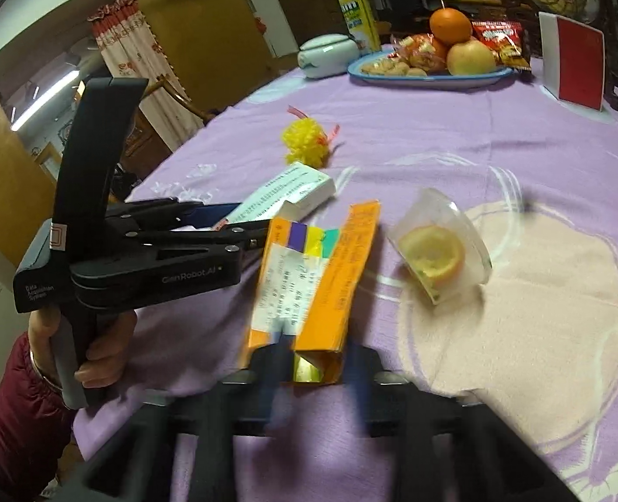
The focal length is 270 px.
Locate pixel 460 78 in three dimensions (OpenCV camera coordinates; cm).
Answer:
(20.6, -24.1, 27.3)

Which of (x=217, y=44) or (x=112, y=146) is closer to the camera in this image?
(x=112, y=146)

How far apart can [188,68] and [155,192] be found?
1808mm

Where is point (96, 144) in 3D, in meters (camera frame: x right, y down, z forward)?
(-0.091, -0.046, 0.082)

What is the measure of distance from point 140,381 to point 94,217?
130 millimetres

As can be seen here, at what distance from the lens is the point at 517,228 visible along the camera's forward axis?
0.136 m

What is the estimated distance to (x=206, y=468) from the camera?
0.043m

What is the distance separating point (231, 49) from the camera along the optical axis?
5.681 ft

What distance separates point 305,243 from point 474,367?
12.0 centimetres

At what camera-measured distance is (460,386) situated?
0.099m

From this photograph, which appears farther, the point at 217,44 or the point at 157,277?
the point at 217,44

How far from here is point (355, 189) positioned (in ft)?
0.690

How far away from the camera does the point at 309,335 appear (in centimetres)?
10.2

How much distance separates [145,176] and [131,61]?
3.380 ft

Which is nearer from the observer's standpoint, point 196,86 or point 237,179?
point 237,179

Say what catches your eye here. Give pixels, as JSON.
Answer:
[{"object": "clear plastic cup", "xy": [441, 249]}, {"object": "orange medicine box", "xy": [314, 276]}]

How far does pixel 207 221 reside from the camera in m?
0.202

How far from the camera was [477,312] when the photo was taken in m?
0.117
